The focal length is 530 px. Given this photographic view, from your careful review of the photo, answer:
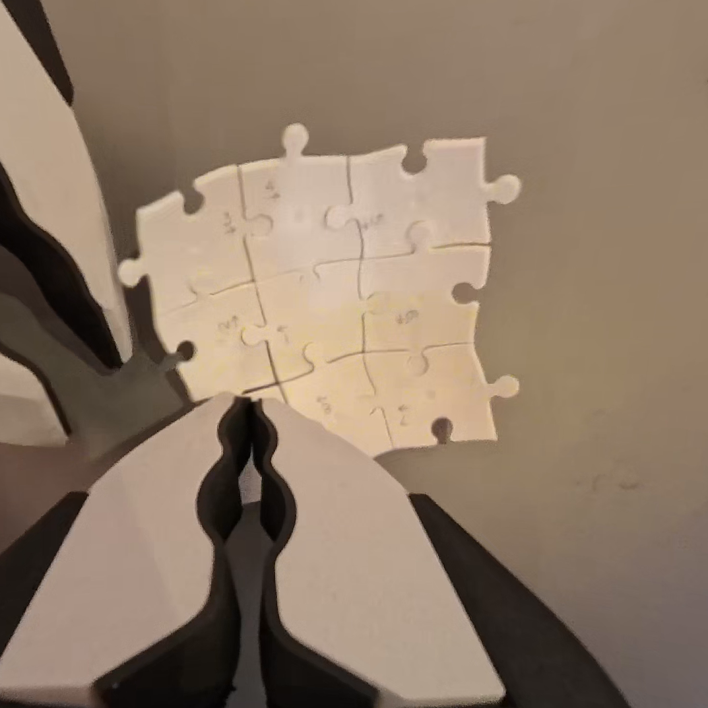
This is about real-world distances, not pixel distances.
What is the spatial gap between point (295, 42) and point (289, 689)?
0.533 ft

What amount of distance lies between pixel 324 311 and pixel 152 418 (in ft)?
0.184

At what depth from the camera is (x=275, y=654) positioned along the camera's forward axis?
0.064 metres

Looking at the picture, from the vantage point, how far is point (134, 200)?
149mm

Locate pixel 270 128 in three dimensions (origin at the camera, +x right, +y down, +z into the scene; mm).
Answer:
(-25, -61, 159)

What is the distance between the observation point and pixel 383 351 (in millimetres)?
145

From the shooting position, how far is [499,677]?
64 mm

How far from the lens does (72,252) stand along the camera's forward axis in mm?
108

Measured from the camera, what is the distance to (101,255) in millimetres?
115

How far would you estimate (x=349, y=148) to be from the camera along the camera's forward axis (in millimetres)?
162

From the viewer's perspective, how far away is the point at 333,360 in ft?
0.471

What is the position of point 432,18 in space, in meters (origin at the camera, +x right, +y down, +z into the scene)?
(0.018, -0.089, 0.171)

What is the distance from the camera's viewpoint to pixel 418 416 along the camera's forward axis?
145 mm

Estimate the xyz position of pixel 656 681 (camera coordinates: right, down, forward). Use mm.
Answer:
(85, 95, 159)
